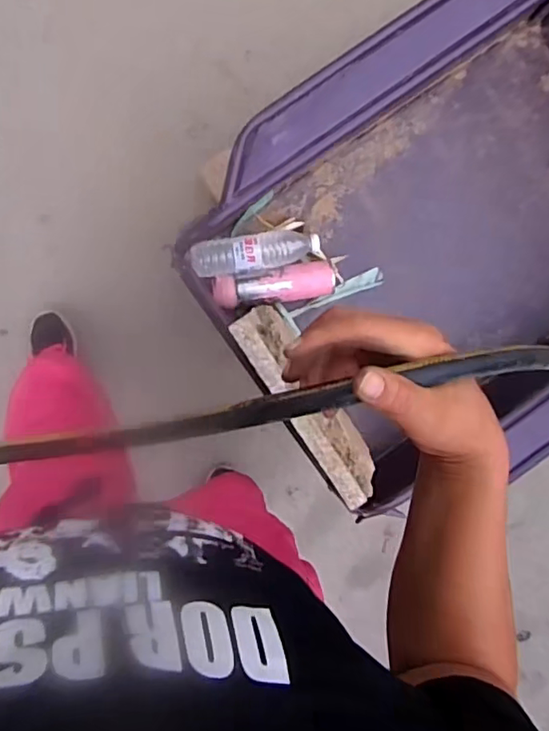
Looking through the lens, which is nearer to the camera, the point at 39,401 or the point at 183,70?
the point at 39,401

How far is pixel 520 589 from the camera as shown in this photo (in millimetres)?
1606

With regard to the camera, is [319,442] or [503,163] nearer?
[319,442]

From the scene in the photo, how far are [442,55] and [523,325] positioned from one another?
0.504 m

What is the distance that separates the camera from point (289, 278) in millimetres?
980

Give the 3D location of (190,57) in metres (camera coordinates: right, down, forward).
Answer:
(-0.196, -0.722, 1.362)

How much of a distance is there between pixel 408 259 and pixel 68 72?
891 mm

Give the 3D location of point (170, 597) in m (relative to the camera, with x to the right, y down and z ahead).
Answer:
(-0.050, 0.111, 0.279)

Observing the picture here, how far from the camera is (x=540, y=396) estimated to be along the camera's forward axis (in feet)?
2.946

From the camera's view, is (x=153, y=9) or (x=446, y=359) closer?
(x=446, y=359)

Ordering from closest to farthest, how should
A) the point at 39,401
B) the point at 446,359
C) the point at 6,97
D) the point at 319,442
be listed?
the point at 446,359 < the point at 319,442 < the point at 39,401 < the point at 6,97

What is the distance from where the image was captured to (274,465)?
1.433 metres

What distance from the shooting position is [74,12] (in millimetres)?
1322

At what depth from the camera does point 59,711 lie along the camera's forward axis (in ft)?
0.718

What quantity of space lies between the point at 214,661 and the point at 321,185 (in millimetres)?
895

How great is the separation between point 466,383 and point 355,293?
28.39 inches

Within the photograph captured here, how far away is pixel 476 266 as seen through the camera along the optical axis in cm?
105.3

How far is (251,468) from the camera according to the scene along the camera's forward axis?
1.433 m

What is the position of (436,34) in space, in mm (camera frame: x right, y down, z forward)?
(228, -465, 815)

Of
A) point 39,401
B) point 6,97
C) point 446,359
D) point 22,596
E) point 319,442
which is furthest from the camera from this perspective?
point 6,97

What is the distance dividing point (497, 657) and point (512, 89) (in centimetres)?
97.1

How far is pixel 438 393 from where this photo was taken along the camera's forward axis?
12.76 inches

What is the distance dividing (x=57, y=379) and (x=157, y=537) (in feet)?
3.047
